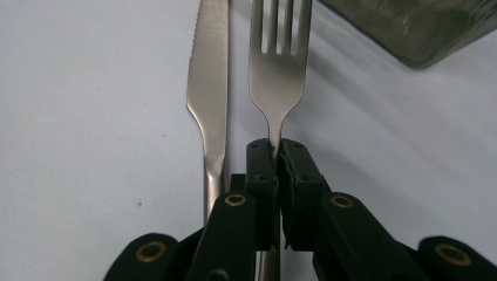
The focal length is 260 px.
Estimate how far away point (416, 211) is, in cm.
11.9
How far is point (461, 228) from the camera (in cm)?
11.7
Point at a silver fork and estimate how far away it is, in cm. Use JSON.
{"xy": [277, 68], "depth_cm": 9.5}
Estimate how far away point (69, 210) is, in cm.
12.8
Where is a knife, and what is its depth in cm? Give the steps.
Position in the image: (208, 70)
Edge pixels: (188, 110), (226, 111)
Size in pixels = sqrt((226 - 188)**2 + (111 - 110)**2) = 38 px
Real size ~ 1.9 cm
Distance from the camera = focal length * real size / size in pixels = 260 * 1.9 / 38 = 13.0 cm
